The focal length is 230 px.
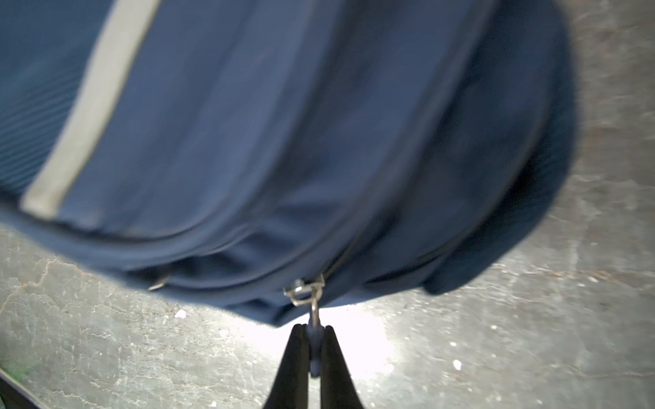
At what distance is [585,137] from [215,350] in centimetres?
34.1

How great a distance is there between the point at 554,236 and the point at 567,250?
11 millimetres

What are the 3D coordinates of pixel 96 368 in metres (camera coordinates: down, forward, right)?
(0.183, 0.272, -0.264)

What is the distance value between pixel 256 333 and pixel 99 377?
0.730ft

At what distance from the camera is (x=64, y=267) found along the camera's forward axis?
11.05 inches

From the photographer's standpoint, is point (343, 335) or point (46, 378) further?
point (46, 378)

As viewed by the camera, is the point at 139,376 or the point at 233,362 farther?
the point at 139,376

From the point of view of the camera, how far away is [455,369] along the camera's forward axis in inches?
6.94

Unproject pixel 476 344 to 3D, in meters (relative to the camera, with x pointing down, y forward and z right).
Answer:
(0.098, 0.172, 0.120)

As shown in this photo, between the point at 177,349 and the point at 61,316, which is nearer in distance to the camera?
the point at 177,349

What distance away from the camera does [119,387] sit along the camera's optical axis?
0.866 feet

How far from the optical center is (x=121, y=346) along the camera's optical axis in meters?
0.26

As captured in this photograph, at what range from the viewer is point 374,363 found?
0.19m

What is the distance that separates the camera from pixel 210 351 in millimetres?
231

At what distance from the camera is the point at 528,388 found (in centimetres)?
16.5

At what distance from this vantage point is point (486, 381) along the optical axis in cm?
17.2

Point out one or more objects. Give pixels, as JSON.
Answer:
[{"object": "metal slider ring", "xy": [304, 288]}]

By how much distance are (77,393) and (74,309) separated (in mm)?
98
